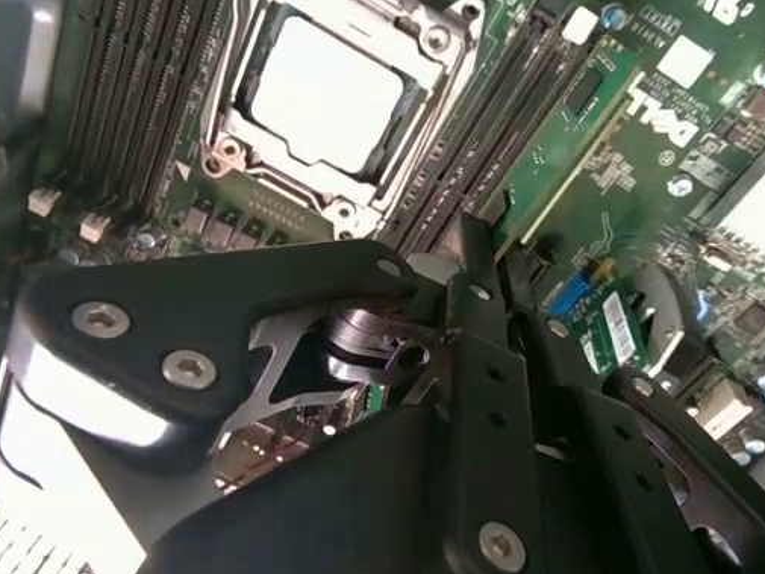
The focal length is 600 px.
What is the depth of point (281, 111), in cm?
20.4
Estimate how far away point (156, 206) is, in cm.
23.6
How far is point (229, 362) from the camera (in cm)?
7.8
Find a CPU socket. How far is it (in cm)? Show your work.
Pixel: (343, 73)
Opposite edges: (224, 49), (439, 128)
Apparent span = √((439 − 224)² + (128 − 49)²) = 229 px
Real span ≈ 7.6 cm
Distance = focal length × real span ÷ apparent span = 600 × 7.6 ÷ 229 = 19.9 cm
